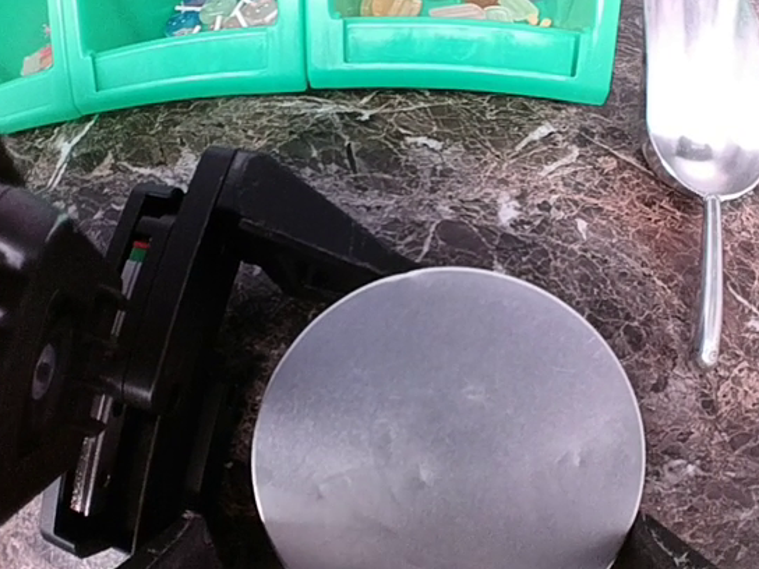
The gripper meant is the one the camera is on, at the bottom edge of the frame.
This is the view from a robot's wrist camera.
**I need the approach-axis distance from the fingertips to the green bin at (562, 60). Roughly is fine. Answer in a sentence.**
Moving straight along its axis, the tool tip reaches the level of the green bin at (562, 60) after 13 cm.

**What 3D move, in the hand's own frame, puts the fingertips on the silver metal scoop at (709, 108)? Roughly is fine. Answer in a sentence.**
Move the gripper 13 cm to the right, 9 cm up and 12 cm forward.

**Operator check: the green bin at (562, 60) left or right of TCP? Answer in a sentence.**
Relative to the gripper, the green bin at (562, 60) is on the right.

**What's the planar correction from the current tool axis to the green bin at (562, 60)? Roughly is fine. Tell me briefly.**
Move 6 cm to the right and 10 cm up.

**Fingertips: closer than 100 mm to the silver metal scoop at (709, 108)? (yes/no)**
no

